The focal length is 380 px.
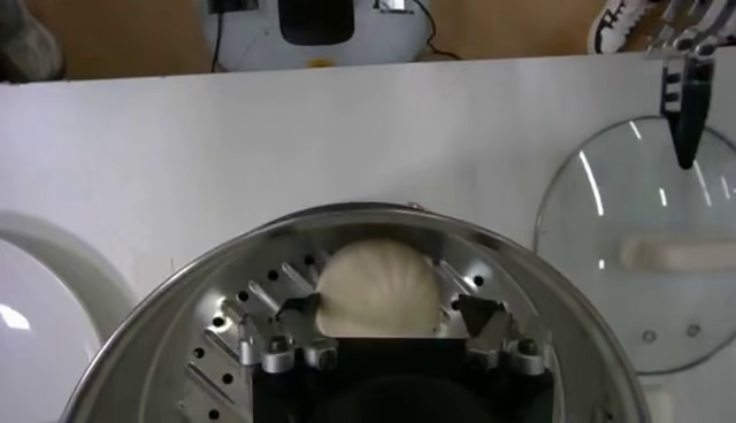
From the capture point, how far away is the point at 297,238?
22.9 cm

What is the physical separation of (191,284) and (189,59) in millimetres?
1045

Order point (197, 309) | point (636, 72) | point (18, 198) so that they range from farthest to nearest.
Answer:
point (636, 72)
point (18, 198)
point (197, 309)

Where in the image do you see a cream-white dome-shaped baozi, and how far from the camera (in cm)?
(378, 287), 21.6 cm

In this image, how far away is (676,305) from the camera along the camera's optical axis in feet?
1.377

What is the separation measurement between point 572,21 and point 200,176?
1.264m

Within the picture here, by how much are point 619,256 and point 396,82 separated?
31.1cm

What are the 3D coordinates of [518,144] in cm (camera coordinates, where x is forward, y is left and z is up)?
(40.6, -15.8, 7.4)

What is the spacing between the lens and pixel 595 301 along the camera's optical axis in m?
0.411

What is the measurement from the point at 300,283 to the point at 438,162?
0.219 metres

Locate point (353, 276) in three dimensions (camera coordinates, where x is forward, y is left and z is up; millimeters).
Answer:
(237, 12, -40)

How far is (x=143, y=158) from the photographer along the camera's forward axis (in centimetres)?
36.8

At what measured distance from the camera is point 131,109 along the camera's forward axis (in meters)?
0.366

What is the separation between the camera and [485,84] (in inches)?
15.80

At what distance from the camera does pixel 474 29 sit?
3.764 ft

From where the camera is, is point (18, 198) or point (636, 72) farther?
point (636, 72)

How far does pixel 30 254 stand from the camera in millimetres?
339
